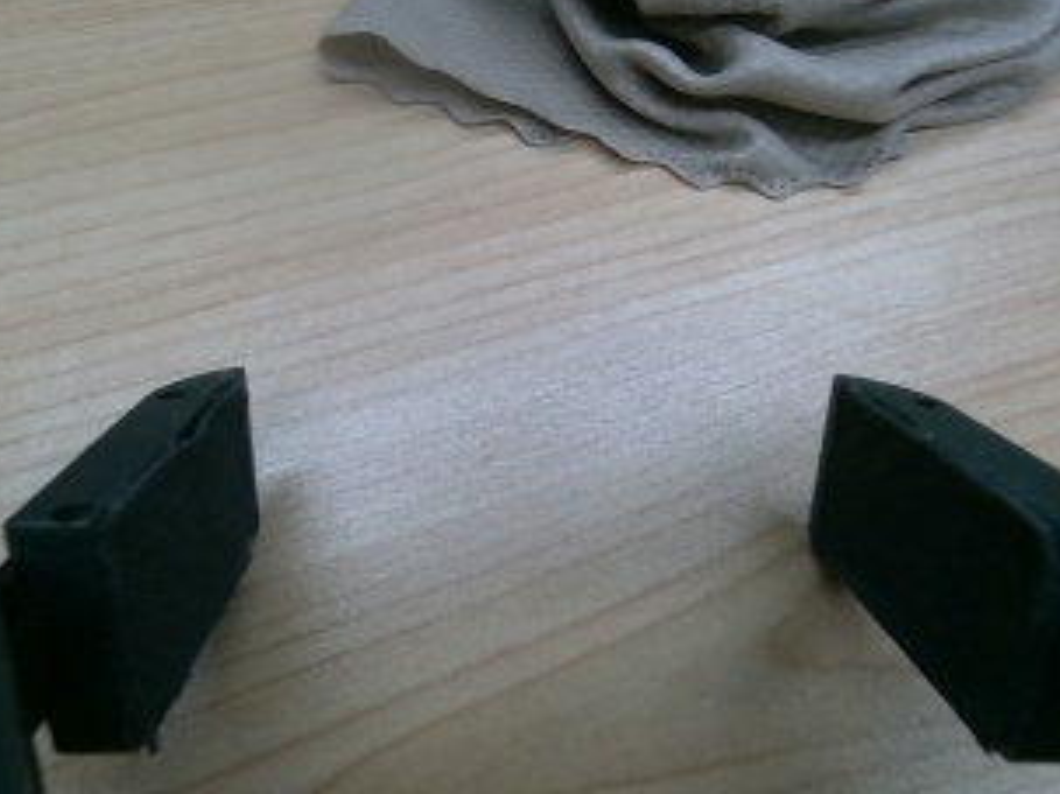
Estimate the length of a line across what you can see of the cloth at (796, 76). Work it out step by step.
Real size ≈ 14.1 cm
Edges: (330, 76), (1058, 76)
Size in pixels = 1058 - 330 = 728 px
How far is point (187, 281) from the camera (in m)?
0.121
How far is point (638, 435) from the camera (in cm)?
10.9
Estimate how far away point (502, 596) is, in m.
0.097
